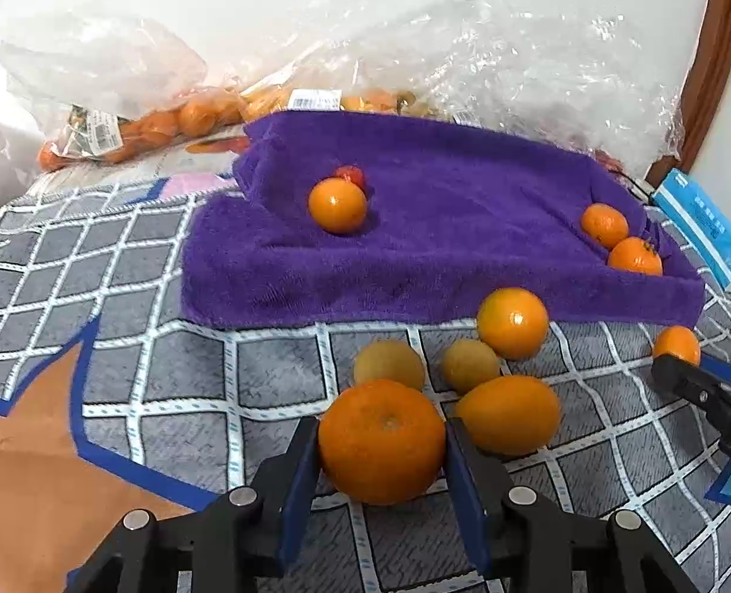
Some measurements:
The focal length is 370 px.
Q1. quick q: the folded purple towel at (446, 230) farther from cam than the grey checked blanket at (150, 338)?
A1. yes

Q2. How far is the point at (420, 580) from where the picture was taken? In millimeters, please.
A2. 90

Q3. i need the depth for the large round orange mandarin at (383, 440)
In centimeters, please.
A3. 9.5

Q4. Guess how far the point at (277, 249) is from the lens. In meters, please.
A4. 0.143

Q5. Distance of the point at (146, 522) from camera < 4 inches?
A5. yes

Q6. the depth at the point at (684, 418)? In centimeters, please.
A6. 14.6

